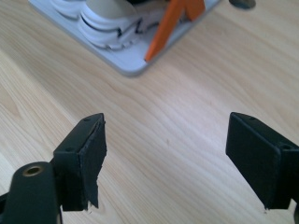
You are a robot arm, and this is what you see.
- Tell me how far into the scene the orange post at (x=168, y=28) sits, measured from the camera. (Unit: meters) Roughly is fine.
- 0.26 meters
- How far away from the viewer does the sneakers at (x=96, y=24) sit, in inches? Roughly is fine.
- 10 inches
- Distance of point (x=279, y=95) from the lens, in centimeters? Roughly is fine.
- 28 centimeters
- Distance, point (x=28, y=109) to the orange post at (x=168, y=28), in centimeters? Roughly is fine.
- 20 centimeters
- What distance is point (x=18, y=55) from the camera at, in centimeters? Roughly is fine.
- 29 centimeters
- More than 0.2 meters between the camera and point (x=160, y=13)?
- Yep
